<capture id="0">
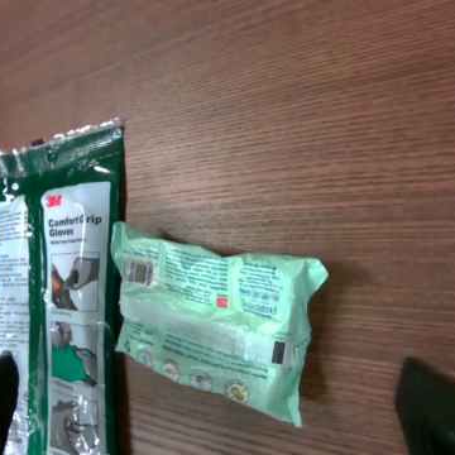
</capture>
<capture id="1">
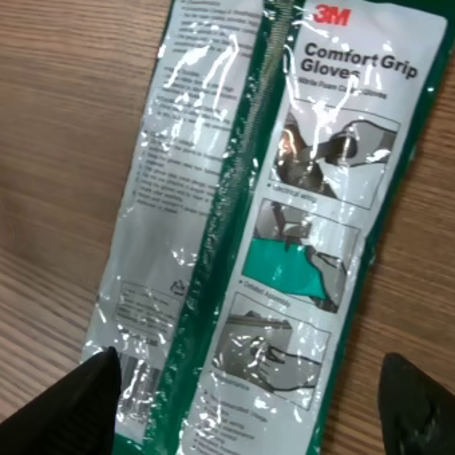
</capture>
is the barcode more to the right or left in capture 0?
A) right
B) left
B) left

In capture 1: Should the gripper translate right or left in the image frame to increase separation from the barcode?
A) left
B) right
B) right

